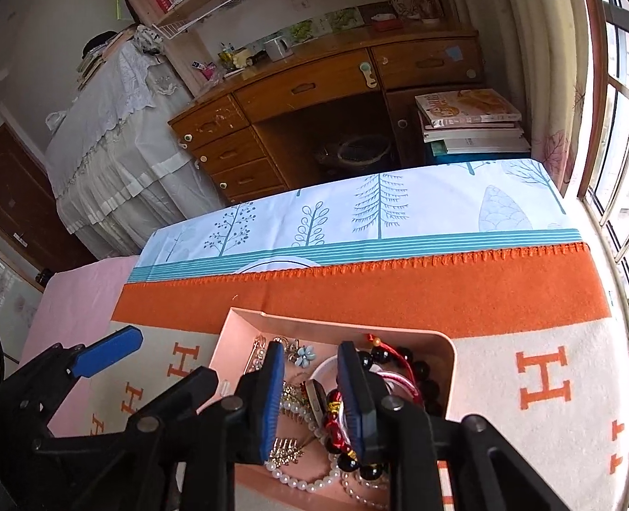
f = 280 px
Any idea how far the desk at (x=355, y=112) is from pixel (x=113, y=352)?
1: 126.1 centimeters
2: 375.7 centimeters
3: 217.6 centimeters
1
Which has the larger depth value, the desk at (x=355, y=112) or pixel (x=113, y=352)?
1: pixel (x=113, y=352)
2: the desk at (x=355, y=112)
2
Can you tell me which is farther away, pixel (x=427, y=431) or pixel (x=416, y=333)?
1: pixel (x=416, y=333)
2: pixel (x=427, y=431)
1
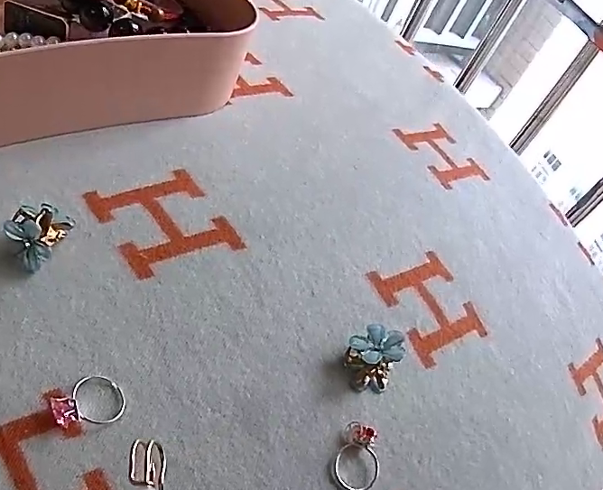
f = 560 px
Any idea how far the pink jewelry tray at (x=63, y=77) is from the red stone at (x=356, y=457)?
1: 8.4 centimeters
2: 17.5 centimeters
2
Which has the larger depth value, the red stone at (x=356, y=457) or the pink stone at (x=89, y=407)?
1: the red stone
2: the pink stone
1
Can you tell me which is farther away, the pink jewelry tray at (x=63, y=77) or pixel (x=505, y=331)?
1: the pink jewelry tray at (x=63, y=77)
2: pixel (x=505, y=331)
2
